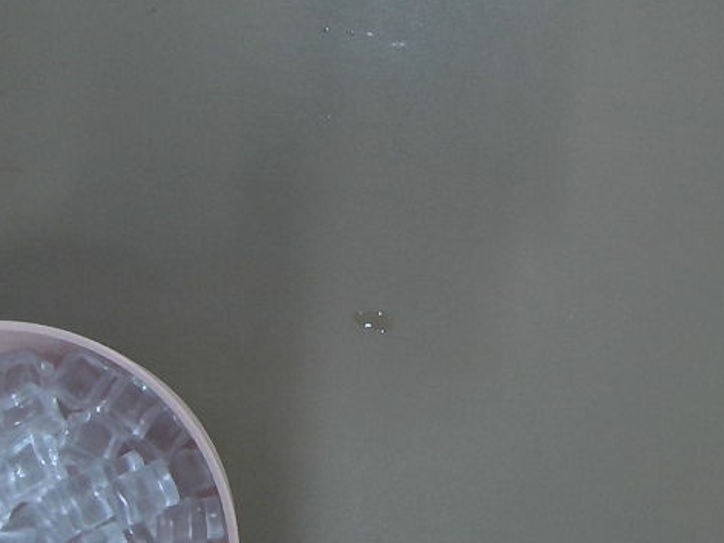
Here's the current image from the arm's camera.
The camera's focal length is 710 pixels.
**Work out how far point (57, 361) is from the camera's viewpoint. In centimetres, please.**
32.7 centimetres

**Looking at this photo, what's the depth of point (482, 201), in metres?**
0.393 metres

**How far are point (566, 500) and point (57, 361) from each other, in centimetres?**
27.0 centimetres

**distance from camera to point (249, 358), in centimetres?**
38.7 centimetres

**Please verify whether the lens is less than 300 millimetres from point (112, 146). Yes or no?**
no

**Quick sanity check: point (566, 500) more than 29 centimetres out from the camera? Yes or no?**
yes

